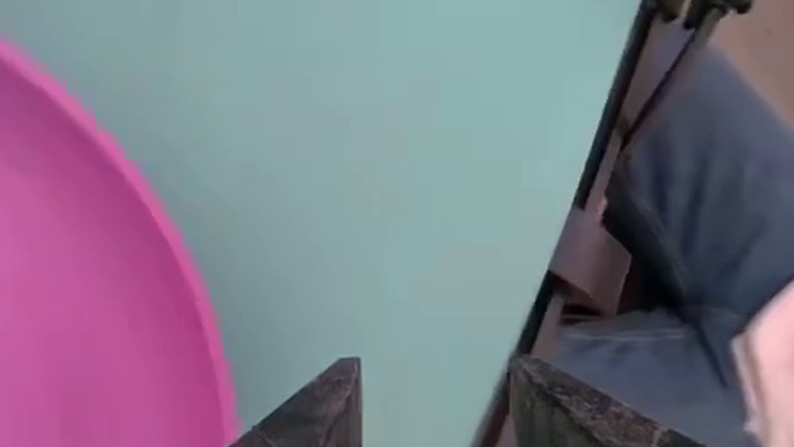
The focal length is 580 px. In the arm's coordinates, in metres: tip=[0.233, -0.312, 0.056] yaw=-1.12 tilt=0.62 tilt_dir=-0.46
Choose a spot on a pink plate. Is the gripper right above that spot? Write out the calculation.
Pink plate: at (22, 378)
Where the gripper would land: (319, 356)
Gap right in the picture ~ -0.070 m
Gap up in the picture ~ 0.000 m
Picture right, in the arm's axes = (cos(yaw), sin(yaw)) = (cos(-1.12), sin(-1.12)) = (0.436, -0.900)
Picture up, in the arm's axes = (-sin(yaw), cos(yaw)) = (0.900, 0.436)
Move = gap right * picture right + gap up * picture up = -0.070 * (0.436, -0.900) + 0.000 * (0.900, 0.436) = (-0.031, 0.063) m
New position = tip + move = (0.233, -0.312) + (-0.031, 0.063) = (0.202, -0.249) m
Distance to move = sqrt((-0.031)**2 + 0.063**2) = 0.070 m
Lined up (within 0.02 m)? 0.070 >= 0.02, so no
